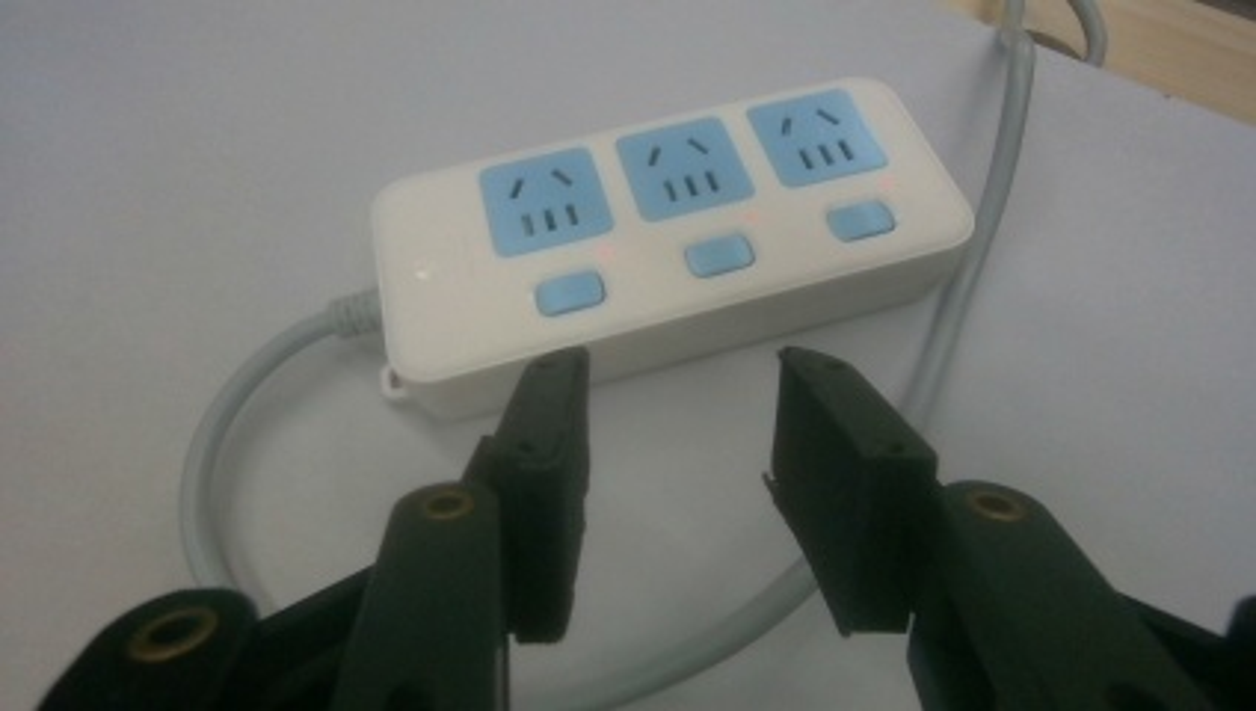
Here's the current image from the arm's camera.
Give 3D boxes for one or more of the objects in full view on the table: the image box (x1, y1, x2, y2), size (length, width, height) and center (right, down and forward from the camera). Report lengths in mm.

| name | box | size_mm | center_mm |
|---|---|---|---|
| white power strip | [373, 80, 972, 418] | [163, 70, 31] | [11, -32, 195] |

